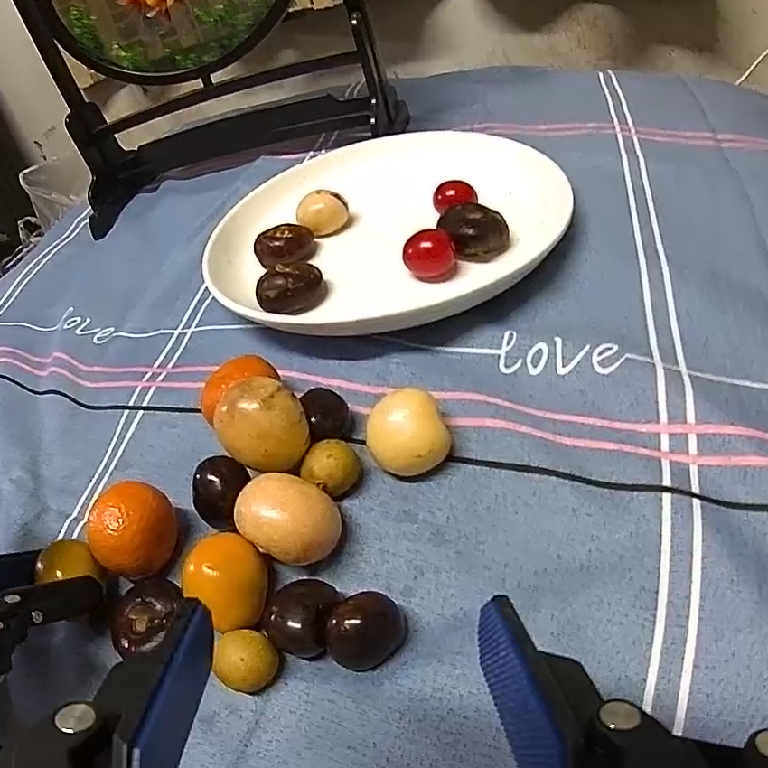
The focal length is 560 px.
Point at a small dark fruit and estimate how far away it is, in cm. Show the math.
Position in the image: (218, 478)
Edge pixels: (205, 522), (228, 456)
Apparent span = √((228 − 205)² + (522 − 456)²) = 70 px
Physical span ≈ 3.3 cm
Distance from the camera = focal length × physical span / apparent span = 560 × 3.3 / 70 = 26.4 cm
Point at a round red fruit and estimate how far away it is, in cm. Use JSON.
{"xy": [428, 254], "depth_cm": 30.7}
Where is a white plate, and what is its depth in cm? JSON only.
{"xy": [388, 181], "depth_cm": 41.1}
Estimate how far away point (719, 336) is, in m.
0.237
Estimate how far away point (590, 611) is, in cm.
19.2
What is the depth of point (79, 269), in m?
0.502
